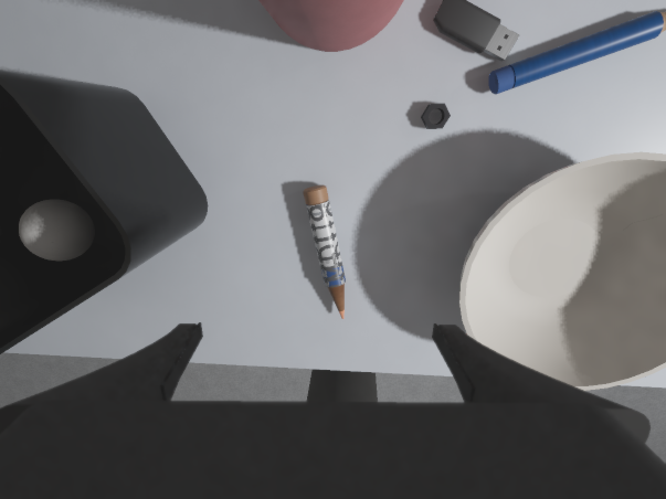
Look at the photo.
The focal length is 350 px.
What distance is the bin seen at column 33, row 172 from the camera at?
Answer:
0.233 metres
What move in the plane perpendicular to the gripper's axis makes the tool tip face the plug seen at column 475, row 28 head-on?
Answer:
right: 0.078 metres, up: 0.101 metres
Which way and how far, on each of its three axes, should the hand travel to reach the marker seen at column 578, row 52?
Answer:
right: 0.126 metres, up: 0.089 metres, forward: 0.108 metres
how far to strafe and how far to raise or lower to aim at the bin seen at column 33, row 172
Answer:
left: 0.191 metres, up: 0.027 metres
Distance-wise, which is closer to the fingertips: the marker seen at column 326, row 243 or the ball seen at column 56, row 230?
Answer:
the marker
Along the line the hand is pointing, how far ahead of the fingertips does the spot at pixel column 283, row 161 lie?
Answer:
0.136 metres
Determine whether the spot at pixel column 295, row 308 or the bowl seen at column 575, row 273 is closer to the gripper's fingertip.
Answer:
the spot at pixel column 295, row 308
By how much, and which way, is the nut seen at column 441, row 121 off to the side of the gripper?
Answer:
right: 0.068 metres
